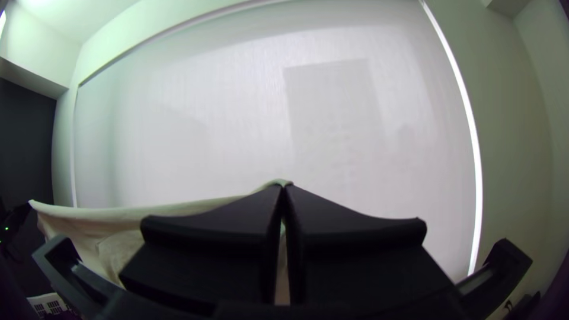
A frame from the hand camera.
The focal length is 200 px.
(1) Could you estimate how far the spot at (341, 41) is from the camera?
Solution: 23.3 in.
(2) Could you estimate how far the spot at (146, 15) is from the camera?
Solution: 29.5 in.
(3) Could you estimate how far the spot at (269, 72) is from the camera?
Solution: 23.7 in.
(4) Could you estimate how far the spot at (306, 72) is from the camera?
Solution: 23.2 in.
